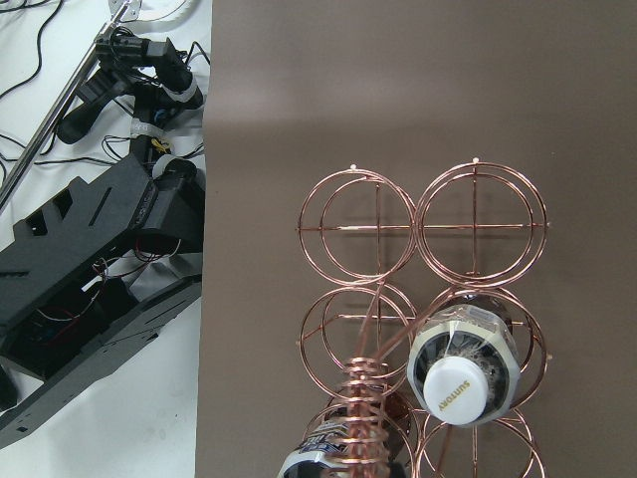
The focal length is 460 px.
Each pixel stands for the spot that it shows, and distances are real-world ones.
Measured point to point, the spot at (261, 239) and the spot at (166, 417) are 318 mm apart.
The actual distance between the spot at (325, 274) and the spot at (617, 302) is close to 263 mm.
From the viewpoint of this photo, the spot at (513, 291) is 427 mm away.
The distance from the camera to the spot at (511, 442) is 430 mm.
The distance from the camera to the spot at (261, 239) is 488 mm.
